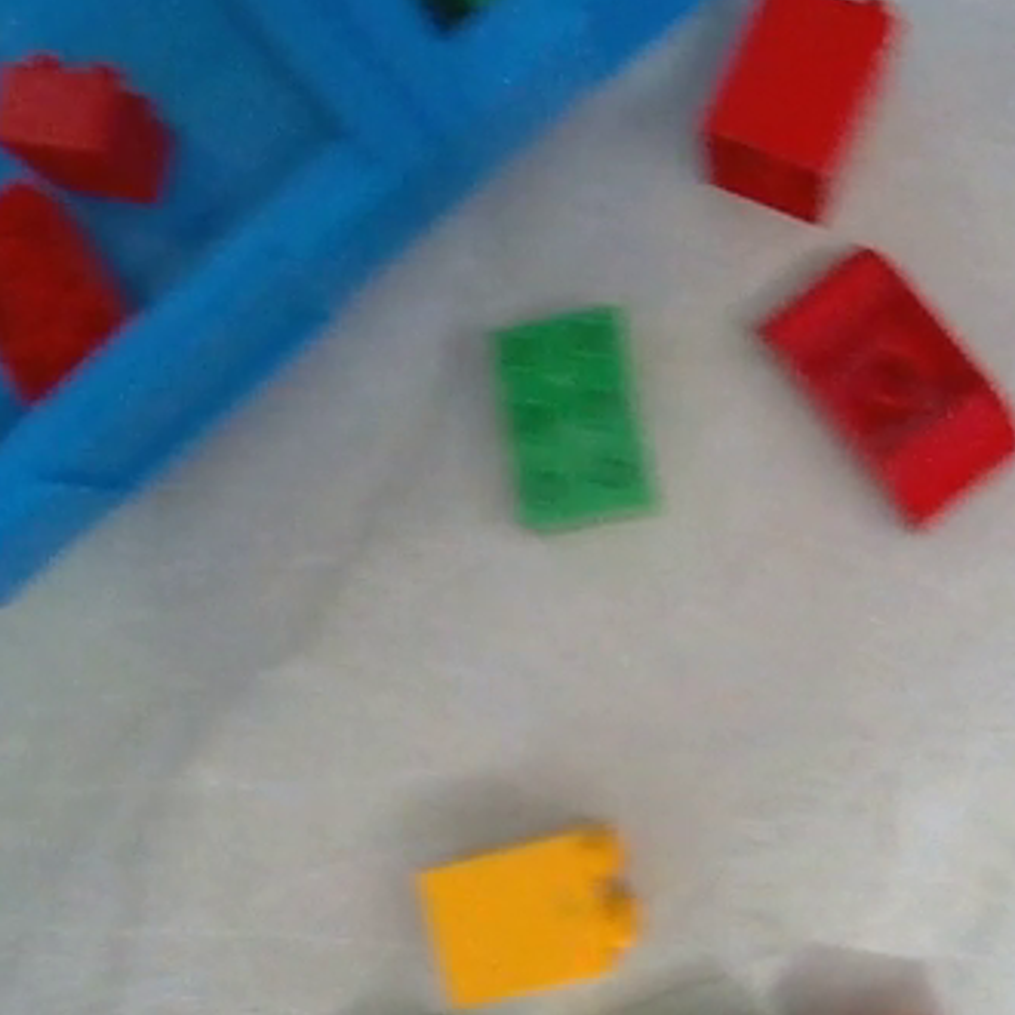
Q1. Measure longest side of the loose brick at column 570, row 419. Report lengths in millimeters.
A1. approx. 49 mm

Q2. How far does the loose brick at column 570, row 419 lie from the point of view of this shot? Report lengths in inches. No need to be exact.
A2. approx. 11 in

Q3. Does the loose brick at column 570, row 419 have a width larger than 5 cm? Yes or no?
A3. no

